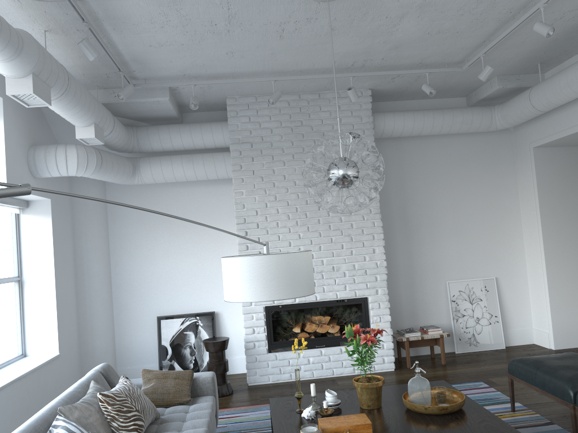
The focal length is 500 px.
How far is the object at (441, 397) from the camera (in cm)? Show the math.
Edges: (440, 386), (440, 405)
Real span: about 12.0 cm
Apparent span = 405 - 386 = 19 px
Distance from the camera = focal length * real span / apparent span = 500 * 12.0 / 19 = 315.8 cm
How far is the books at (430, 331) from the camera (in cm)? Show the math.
Edges: (420, 331), (443, 331)
Real span: about 26.4 cm
Apparent span = 443 - 420 = 23 px
Distance from the camera = focal length * real span / apparent span = 500 * 26.4 / 23 = 573.9 cm
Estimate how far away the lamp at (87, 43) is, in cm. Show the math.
Edges: (82, 21), (96, 57)
Real span: about 26.7 cm
Apparent span = sqrt((96 - 82)^2 + (57 - 21)^2) = 39 px
Distance from the camera = focal length * real span / apparent span = 500 * 26.7 / 39 = 342.3 cm
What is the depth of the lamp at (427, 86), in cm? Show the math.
Edges: (426, 73), (435, 94)
Real span: about 23.2 cm
Apparent span = sqrt((435 - 426)^2 + (94 - 73)^2) = 23 px
Distance from the camera = focal length * real span / apparent span = 500 * 23.2 / 23 = 504.3 cm
